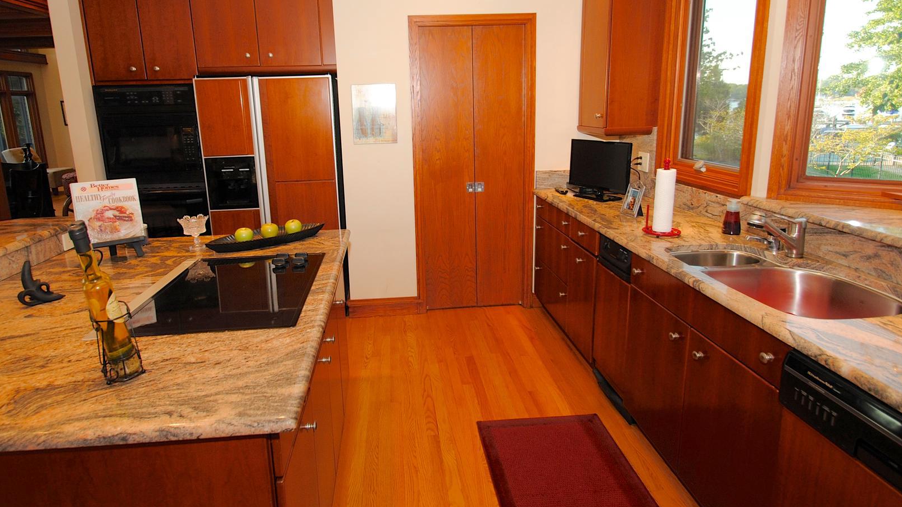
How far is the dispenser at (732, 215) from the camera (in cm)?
212.4
